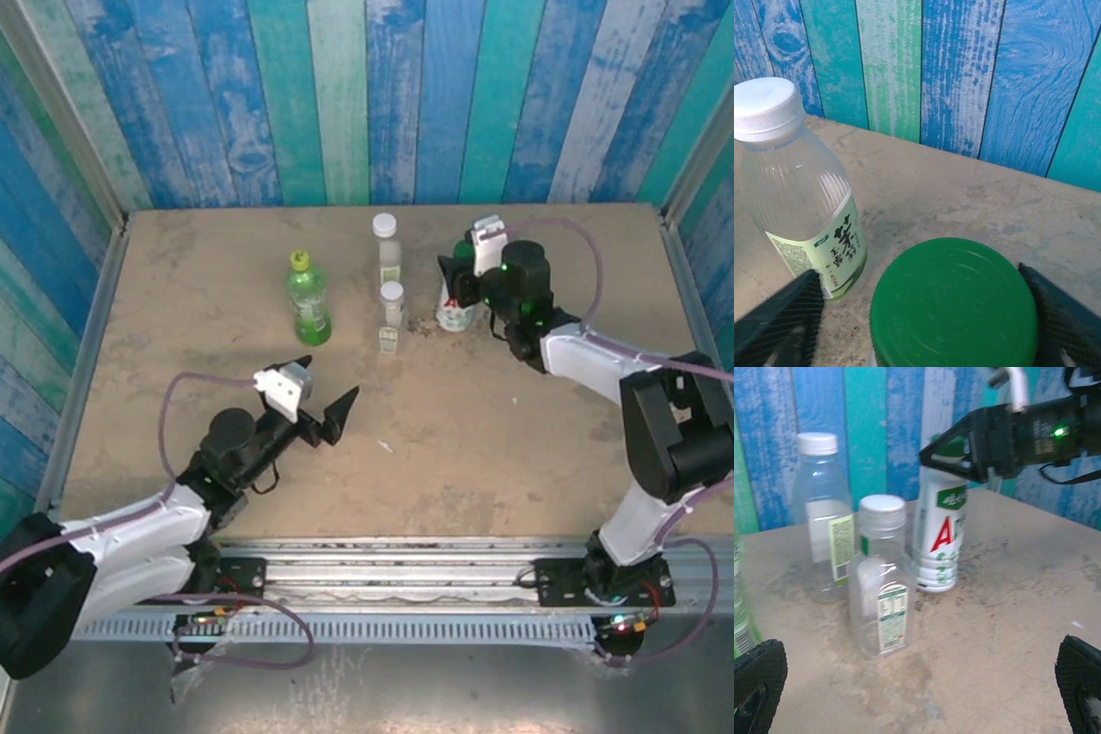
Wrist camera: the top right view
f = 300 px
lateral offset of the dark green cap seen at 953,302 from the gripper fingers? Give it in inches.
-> 0.3 inches right
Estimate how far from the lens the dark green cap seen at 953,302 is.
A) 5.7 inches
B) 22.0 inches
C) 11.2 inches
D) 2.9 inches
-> D) 2.9 inches
